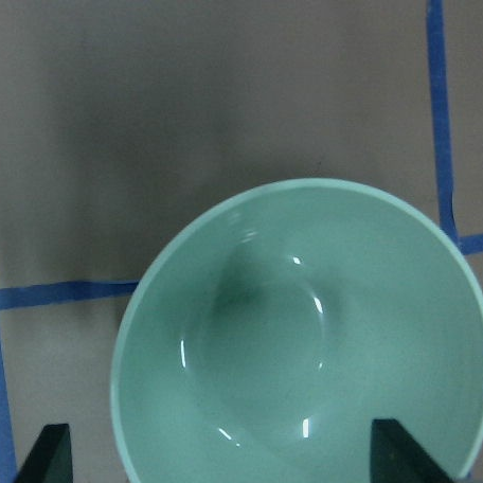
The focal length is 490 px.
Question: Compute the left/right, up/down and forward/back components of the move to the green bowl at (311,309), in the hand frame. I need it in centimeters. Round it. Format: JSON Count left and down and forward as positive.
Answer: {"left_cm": -5, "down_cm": -2, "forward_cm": 9}

